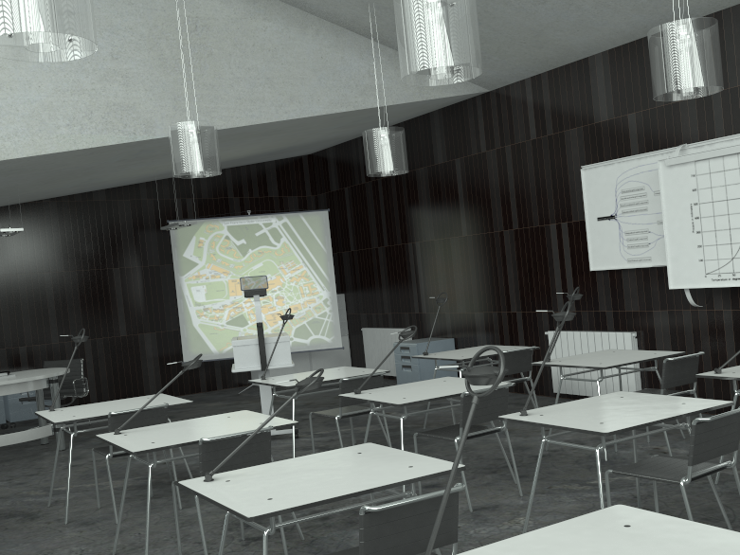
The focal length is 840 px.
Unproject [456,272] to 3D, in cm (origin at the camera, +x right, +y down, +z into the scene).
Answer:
(100, -6, 972)

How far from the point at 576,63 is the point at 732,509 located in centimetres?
479

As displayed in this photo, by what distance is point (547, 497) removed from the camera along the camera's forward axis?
4978 mm

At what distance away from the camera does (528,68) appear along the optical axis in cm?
834

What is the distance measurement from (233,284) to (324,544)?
254 inches

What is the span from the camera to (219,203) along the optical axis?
38.0ft

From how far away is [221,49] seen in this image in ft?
24.3

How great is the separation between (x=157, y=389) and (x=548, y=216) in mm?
5636

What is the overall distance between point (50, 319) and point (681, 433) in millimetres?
7474

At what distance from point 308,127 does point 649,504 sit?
5380 millimetres

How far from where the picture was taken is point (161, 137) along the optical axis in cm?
704

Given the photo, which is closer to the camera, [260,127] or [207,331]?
[260,127]

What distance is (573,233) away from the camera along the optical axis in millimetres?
8153

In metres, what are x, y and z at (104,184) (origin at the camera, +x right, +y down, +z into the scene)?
(-3.19, -1.12, 10.10)

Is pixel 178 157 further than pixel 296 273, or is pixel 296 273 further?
pixel 296 273

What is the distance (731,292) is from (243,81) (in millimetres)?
4491

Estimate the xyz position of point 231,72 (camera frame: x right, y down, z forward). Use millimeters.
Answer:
(-1219, -1806, 7429)

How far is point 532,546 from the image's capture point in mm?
2225

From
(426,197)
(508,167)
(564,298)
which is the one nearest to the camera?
(564,298)

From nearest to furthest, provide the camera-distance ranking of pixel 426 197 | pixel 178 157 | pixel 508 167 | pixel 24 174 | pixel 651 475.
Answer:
1. pixel 651 475
2. pixel 178 157
3. pixel 24 174
4. pixel 508 167
5. pixel 426 197

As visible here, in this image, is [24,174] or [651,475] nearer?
[651,475]

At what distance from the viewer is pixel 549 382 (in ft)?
28.3

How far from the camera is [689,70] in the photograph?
4.47 m
